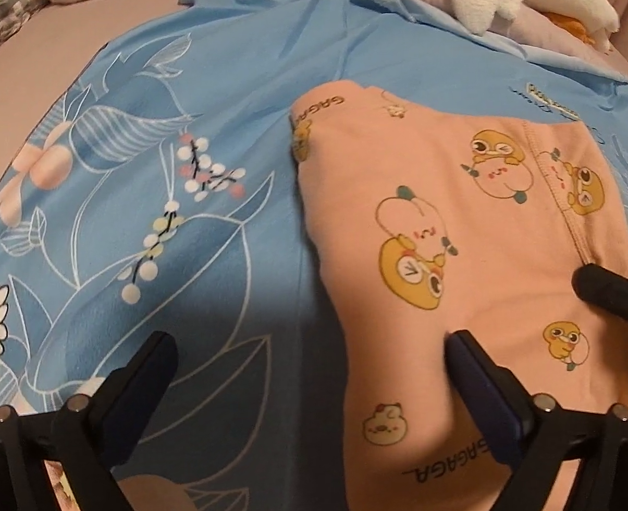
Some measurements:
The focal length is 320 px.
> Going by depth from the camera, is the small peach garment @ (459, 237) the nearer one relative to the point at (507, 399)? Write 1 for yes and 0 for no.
0
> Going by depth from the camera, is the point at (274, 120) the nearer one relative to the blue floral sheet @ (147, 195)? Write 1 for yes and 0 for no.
0
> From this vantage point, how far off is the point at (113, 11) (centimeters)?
26.3
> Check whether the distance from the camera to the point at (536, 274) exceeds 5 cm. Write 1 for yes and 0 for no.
1
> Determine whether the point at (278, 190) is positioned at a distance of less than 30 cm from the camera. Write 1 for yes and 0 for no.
1
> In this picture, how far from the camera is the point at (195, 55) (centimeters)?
18.7
